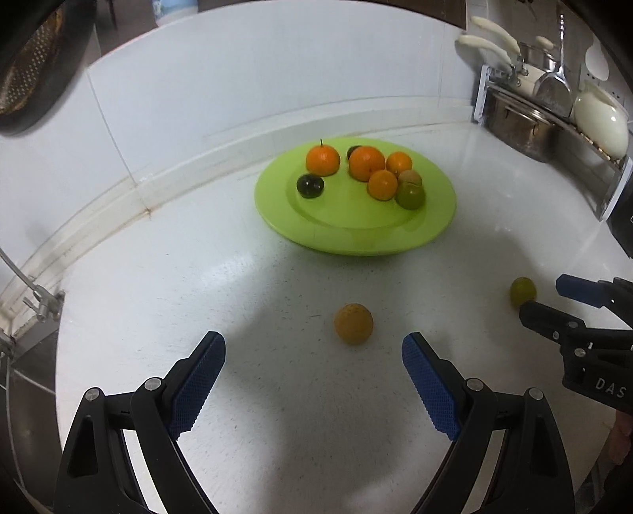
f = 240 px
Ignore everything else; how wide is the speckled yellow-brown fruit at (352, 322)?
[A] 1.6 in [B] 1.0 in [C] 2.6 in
[B]
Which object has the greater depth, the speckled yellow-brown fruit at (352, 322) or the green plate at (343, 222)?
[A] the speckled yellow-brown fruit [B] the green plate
[B]
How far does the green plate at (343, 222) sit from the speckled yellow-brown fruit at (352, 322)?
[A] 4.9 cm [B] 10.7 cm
[B]
